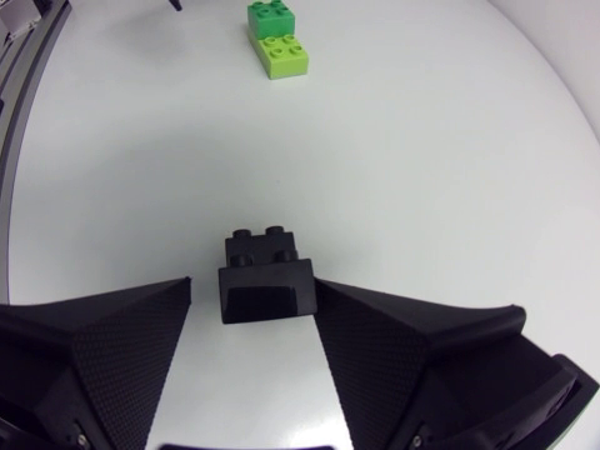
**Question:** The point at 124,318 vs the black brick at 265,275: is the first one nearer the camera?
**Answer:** yes

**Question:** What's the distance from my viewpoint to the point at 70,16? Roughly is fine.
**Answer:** 0.23 m

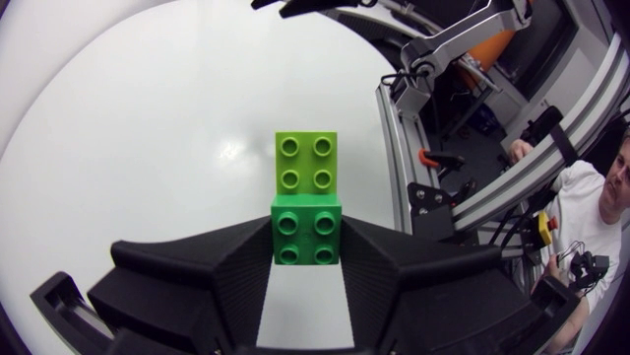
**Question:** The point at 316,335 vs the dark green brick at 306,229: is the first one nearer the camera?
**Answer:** no

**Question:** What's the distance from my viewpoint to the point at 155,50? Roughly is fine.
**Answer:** 0.39 m

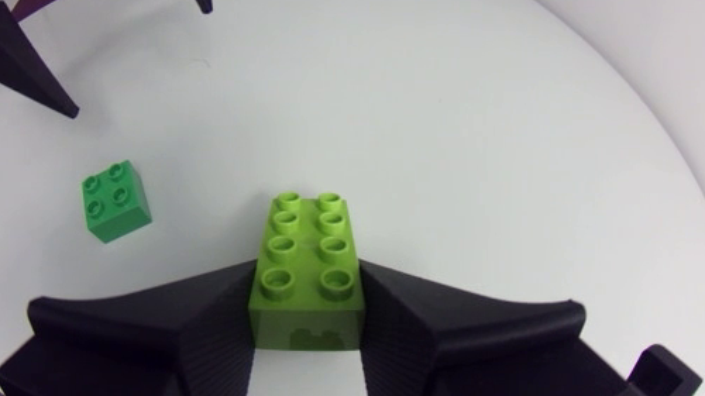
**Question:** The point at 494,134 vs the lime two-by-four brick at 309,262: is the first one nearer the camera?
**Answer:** no

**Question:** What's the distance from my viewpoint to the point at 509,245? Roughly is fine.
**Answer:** 0.17 m

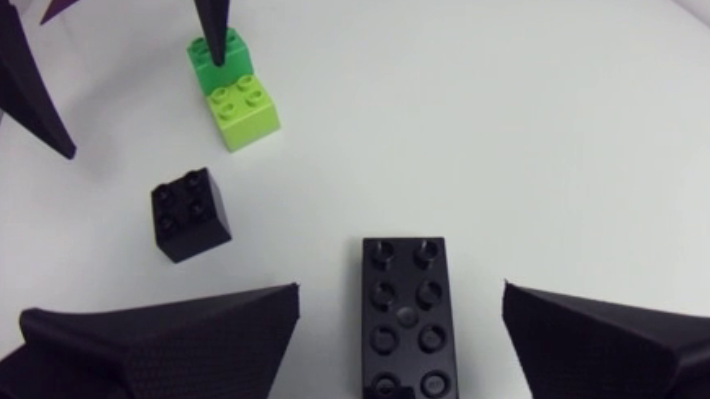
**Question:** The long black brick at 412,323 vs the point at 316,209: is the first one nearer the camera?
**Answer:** yes

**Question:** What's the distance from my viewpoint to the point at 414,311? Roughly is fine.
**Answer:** 0.12 m

